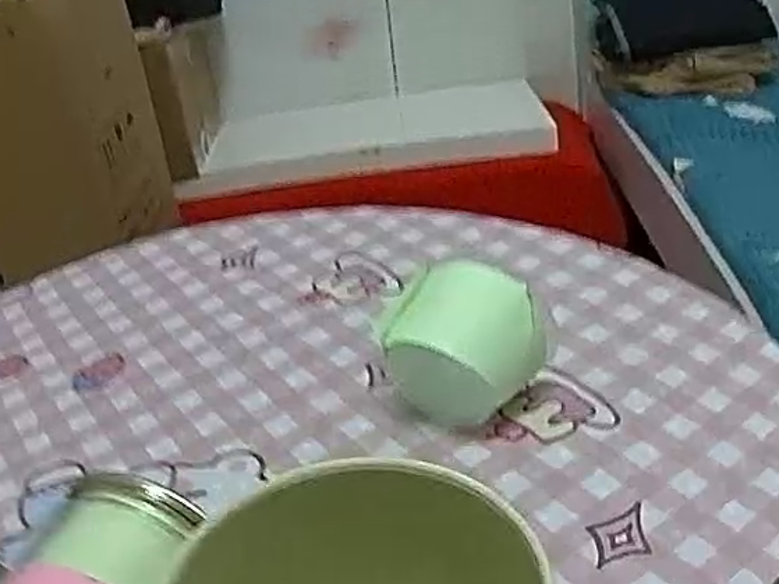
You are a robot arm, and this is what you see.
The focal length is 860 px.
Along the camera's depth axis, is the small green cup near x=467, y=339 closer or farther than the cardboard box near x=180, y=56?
closer
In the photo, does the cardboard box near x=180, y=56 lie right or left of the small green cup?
left
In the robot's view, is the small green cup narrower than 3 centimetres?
nope
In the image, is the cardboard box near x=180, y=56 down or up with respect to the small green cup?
up
